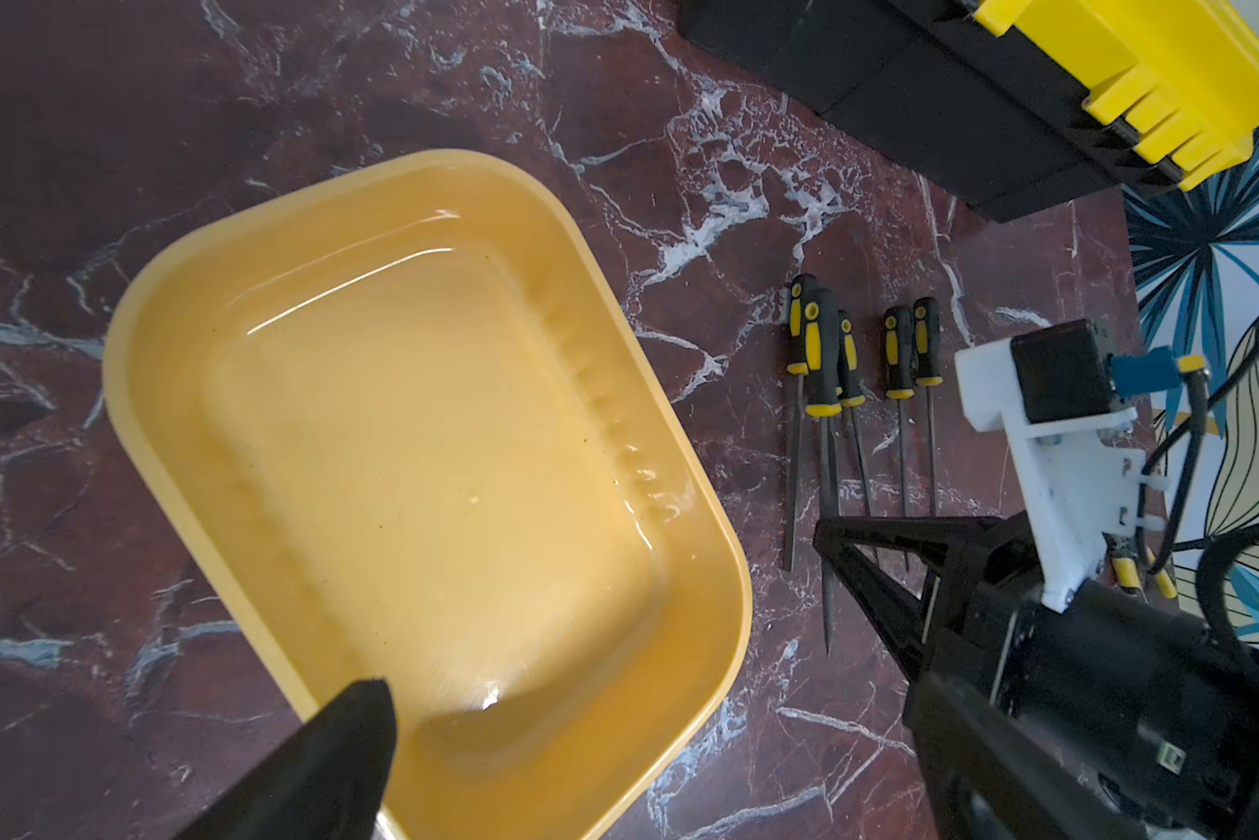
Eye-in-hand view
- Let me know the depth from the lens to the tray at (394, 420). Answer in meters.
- 0.250 meters
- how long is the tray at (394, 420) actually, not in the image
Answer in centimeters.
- 24.4 centimeters
